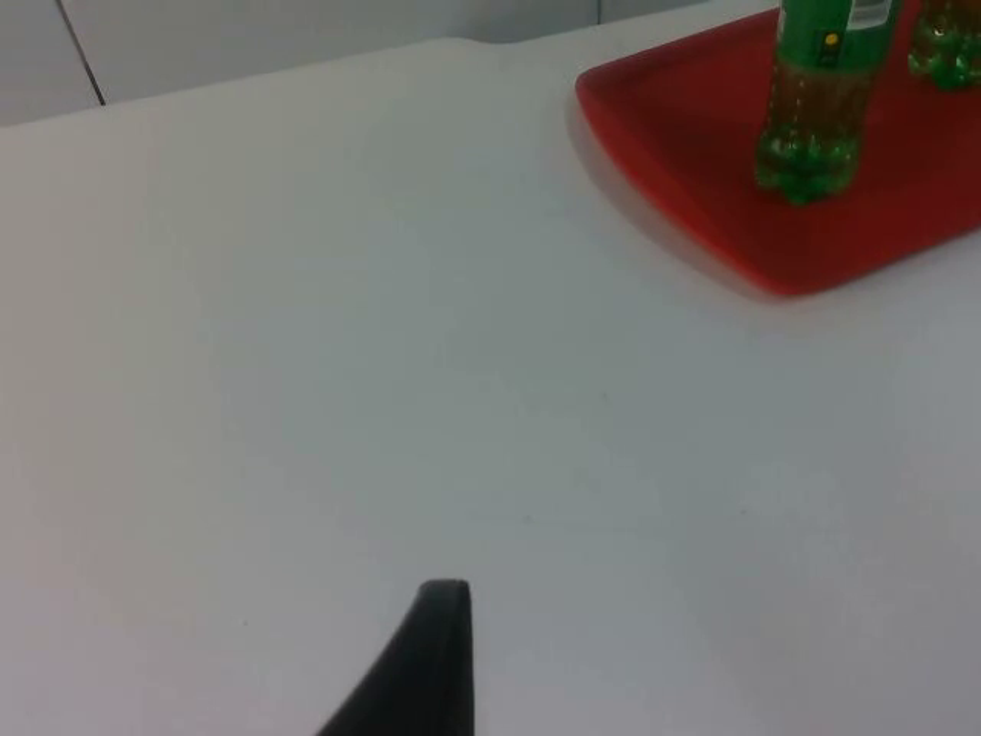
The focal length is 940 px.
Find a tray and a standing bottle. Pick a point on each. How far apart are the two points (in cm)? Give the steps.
Tray: at (690, 170), depth ~ 60.8 cm
Standing bottle: at (813, 108), depth ~ 53.4 cm
Gap in the image plane ~ 5.6 cm
Depth gap = 60.8 - 53.4 = 7.4 cm
Total distance = sqrt(gap in the image plane**2 + depth gap**2) = sqrt(5.6**2 + 7.4**2) = 9.3 cm
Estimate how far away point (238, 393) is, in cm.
51.4
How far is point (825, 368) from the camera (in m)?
0.51
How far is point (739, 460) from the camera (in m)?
0.47
